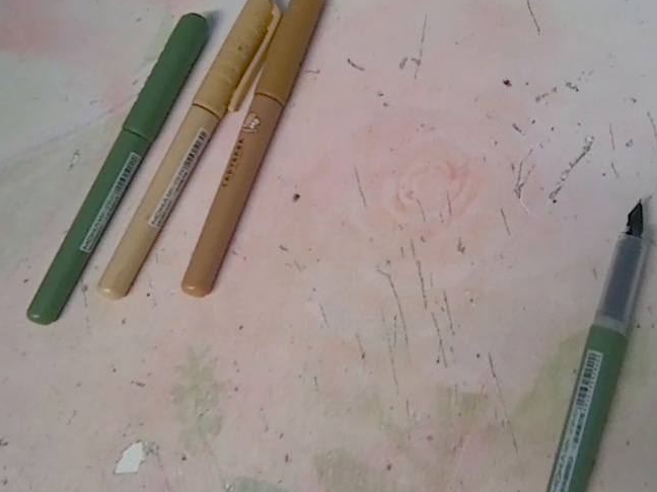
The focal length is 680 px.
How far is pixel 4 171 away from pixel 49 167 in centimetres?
2.5

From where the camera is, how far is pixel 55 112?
0.373 m

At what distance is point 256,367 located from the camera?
0.896ft

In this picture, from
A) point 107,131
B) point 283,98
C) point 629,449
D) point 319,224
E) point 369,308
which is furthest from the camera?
point 107,131

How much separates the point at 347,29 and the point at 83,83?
0.136 meters

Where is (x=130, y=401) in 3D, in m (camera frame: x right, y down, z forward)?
(-0.068, 0.054, 0.294)

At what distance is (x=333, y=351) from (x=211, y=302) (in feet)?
0.190

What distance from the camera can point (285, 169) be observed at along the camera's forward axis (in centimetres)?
29.9

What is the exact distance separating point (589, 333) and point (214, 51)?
21.8 centimetres

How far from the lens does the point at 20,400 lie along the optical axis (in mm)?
319

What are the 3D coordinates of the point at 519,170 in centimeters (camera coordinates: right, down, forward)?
(7.2, -2.6, 24.8)

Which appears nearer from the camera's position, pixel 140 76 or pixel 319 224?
pixel 319 224

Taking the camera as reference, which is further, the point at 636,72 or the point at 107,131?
the point at 107,131

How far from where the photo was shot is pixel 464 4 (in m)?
0.286

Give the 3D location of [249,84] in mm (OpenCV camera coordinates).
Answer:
(-30, -67, 323)

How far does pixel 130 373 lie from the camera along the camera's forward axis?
11.75 inches

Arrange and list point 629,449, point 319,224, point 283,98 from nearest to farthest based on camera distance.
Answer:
point 629,449 < point 319,224 < point 283,98

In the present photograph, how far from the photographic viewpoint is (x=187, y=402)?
28.2cm

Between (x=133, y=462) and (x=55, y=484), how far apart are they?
0.107 feet

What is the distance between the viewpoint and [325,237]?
278 millimetres

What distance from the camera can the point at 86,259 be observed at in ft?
1.071

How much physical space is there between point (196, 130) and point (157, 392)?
101 millimetres

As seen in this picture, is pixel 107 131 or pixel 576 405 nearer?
pixel 576 405
